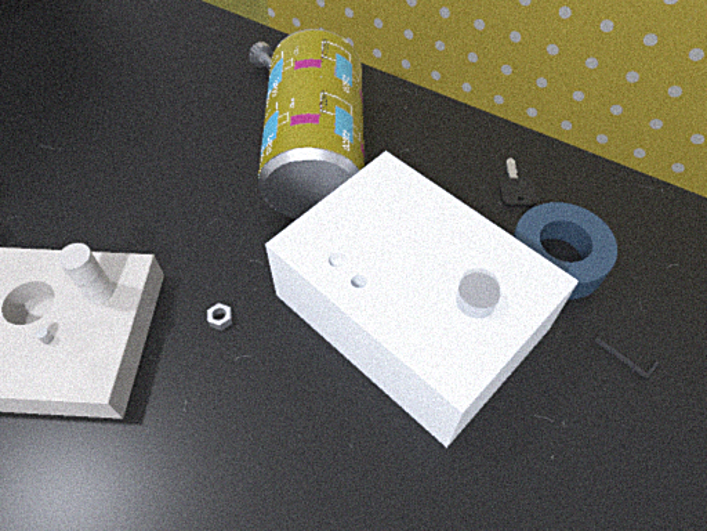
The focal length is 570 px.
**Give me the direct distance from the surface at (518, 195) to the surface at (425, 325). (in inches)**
around 6 inches

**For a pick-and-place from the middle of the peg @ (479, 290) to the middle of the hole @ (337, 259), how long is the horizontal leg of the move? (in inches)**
around 3 inches

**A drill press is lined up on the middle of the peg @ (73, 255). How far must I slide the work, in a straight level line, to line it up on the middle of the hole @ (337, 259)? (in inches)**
around 5 inches

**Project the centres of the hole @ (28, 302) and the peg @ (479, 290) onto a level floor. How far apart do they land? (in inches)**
around 10 inches

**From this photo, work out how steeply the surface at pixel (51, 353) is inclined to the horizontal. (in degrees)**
around 0 degrees

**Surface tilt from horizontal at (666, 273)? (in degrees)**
around 0 degrees

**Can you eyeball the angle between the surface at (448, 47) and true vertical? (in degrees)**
around 0 degrees

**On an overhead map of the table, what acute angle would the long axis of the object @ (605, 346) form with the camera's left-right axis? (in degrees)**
around 45 degrees

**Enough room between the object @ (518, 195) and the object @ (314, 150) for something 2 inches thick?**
yes

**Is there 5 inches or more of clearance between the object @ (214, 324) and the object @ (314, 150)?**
no

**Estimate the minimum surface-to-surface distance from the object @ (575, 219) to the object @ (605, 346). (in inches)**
around 1 inch

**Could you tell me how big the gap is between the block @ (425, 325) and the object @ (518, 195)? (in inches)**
around 2 inches

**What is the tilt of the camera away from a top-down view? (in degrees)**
around 34 degrees

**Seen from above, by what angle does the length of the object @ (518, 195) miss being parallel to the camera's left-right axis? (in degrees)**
around 89 degrees

